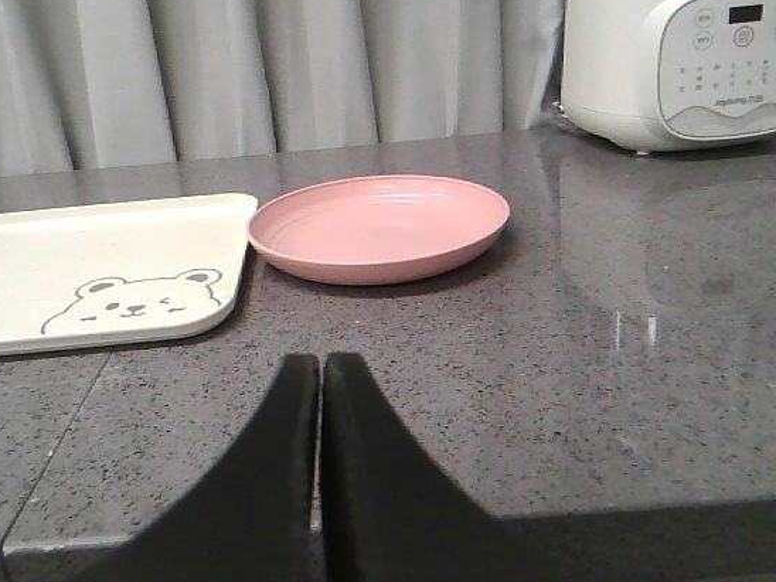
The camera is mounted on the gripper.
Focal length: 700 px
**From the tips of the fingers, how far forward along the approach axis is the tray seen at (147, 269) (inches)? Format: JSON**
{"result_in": 15.2}

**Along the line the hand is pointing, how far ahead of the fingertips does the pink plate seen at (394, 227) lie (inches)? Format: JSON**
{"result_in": 16.8}

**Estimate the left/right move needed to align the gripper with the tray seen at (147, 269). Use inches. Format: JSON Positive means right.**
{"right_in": -5.0}

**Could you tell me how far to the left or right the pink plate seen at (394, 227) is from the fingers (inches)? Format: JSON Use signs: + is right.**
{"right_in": 2.5}

